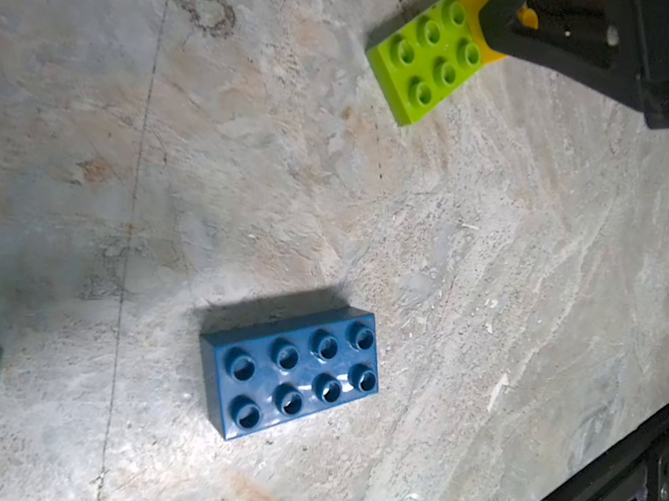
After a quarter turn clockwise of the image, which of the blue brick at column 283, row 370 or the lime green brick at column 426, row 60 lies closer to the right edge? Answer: The lime green brick
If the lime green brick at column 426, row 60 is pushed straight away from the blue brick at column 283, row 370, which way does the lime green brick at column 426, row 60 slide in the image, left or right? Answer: Right
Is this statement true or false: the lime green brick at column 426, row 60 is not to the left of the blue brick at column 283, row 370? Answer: True
